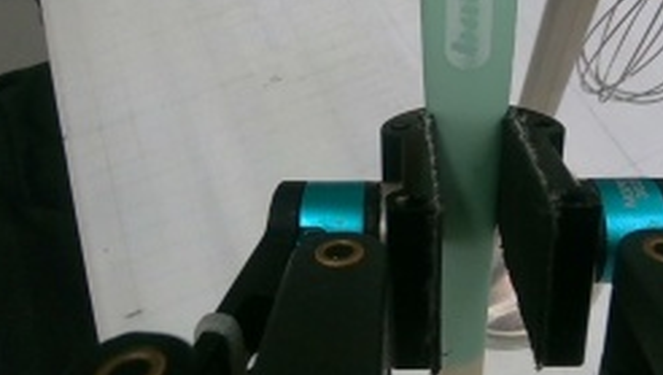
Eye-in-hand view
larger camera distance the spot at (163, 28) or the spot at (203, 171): spot at (163, 28)
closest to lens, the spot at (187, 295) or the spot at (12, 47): spot at (187, 295)
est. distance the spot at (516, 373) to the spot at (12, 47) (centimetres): 140
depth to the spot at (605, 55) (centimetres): 44
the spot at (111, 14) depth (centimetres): 53
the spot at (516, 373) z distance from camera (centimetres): 35
